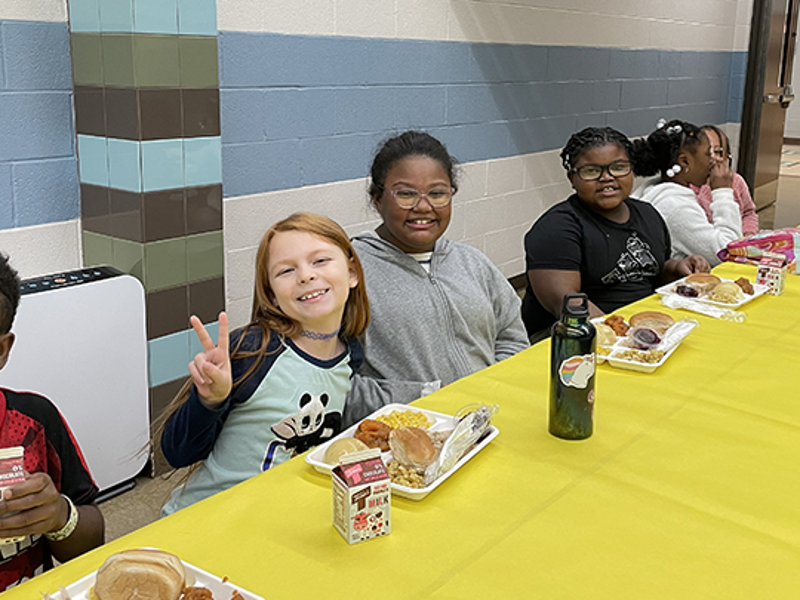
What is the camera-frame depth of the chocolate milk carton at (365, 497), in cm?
115.7
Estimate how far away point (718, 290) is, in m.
2.42
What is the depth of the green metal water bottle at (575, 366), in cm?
147.7
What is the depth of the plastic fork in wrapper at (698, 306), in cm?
232.2
